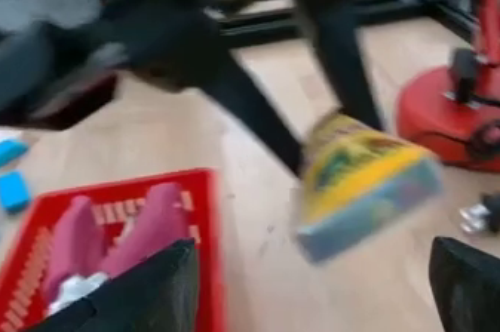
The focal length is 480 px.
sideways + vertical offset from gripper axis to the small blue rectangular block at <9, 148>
25.0cm to the left, 7.8cm down
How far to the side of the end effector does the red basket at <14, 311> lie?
13.5cm to the left
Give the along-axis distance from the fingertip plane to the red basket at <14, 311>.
10.0cm
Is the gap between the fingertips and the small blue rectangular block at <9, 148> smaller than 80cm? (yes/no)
yes
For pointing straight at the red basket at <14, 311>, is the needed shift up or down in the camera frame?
down
